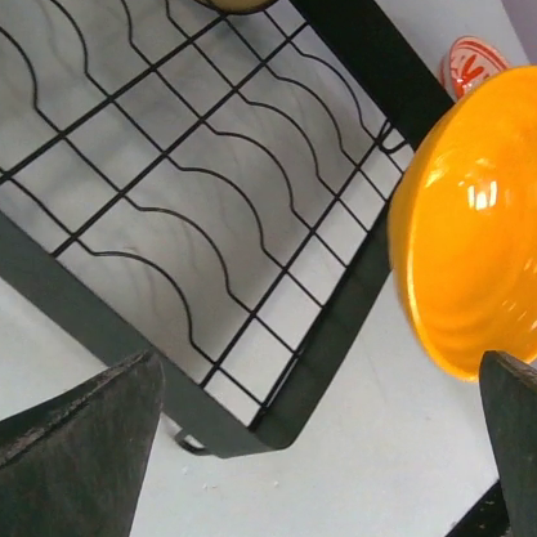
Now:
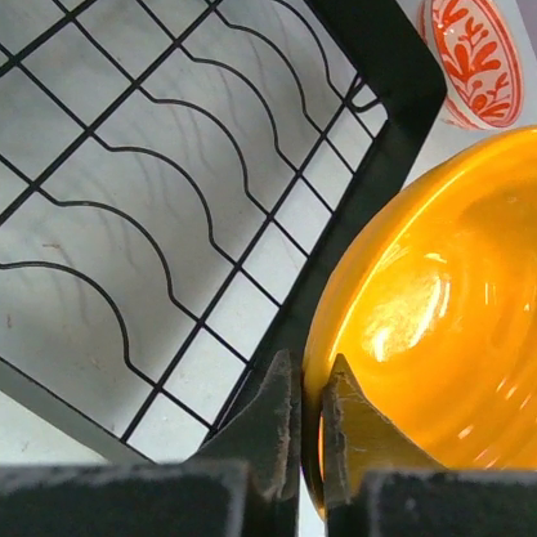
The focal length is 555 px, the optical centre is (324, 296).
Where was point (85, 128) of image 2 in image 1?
[162, 151]
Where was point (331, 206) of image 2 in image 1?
[366, 226]
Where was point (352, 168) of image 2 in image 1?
[384, 195]
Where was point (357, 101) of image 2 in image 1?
[387, 143]
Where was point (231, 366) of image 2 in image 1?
[279, 355]
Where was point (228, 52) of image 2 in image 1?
[277, 98]
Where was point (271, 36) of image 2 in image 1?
[312, 87]
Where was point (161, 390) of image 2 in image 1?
[219, 369]
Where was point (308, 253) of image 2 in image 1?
[346, 264]
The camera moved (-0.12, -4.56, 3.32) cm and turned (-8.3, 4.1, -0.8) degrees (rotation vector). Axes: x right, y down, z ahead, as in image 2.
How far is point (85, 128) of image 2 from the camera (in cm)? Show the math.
Match in image 1: (162, 151)
Lens distortion: small
With the camera's turn undone = (162, 151) rotated by (8.3, -4.1, 0.8) degrees = (111, 53)
Disparity in y = 53 − 128 = -75 px
Pixels from centre = 53 − 296 = -243 px
Depth = (focal length × move down − pixels from centre × move ahead) ÷ disparity = (555 × (-4.56) − (-243) × 3.32) ÷ (-75) = (-2530.8 − (-806.76)) ÷ (-75) = -1724.04 ÷ (-75) = 23.0 cm
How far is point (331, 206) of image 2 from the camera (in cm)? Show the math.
Match in image 1: (366, 226)
Lens distortion: small
With the camera's turn undone = (366, 226) rotated by (8.3, -4.1, 0.8) degrees = (328, 143)
Disparity in y = 143 − 206 = -63 px
Pixels from centre = 143 − 296 = -153 px
Depth = (focal length × move down − pixels from centre × move ahead) ÷ disparity = (555 × (-4.56) − (-153) × 3.32) ÷ (-63) = (-2530.8 − (-507.96)) ÷ (-63) = -2022.84 ÷ (-63) = 32.1 cm
